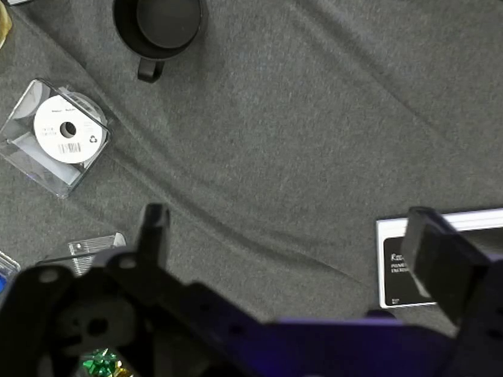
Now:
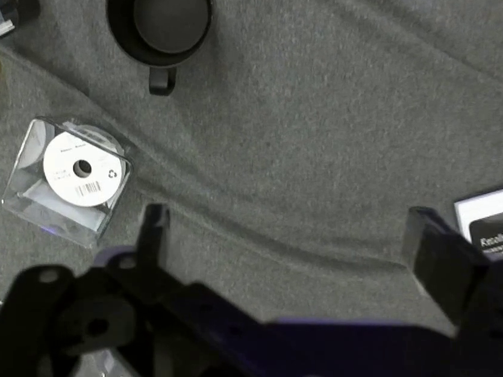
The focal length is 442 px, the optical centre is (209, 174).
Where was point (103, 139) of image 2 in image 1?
[90, 108]
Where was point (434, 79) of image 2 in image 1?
[378, 114]
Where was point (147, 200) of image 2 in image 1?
[119, 168]
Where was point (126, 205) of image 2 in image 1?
[100, 168]
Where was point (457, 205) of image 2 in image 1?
[378, 222]
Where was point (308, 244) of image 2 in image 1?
[250, 232]
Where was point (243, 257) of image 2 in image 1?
[193, 233]
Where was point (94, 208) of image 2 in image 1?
[71, 165]
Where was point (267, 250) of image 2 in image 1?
[214, 230]
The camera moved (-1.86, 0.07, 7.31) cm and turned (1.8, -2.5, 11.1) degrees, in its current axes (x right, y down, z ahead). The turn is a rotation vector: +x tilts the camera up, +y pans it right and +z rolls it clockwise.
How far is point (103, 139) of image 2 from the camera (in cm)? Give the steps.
Same point in image 1: (90, 108)
Lens distortion: small
Corrected for the turn = (90, 108) rotated by (-1.8, 2.5, -11.1) degrees = (102, 145)
Parallax in y = 145 − 139 = 6 px, too small to triangulate
Depth ≈ 45.7 cm
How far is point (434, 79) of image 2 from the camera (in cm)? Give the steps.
Same point in image 1: (378, 114)
Lens distortion: small
Corrected for the turn = (378, 114) rotated by (-1.8, 2.5, -11.1) degrees = (386, 93)
Parallax in x = 386 − 434 = -48 px
Pixels from centre = 386 − 209 = 177 px
Depth = (focal length × move right − pixels from centre × move ahead) / parallax = (442 × (-1.86) − 177 × 7.31) / (-48) = (-822.12 − 1293.87) / (-48) = -2115.99 / (-48) = 44.1 cm
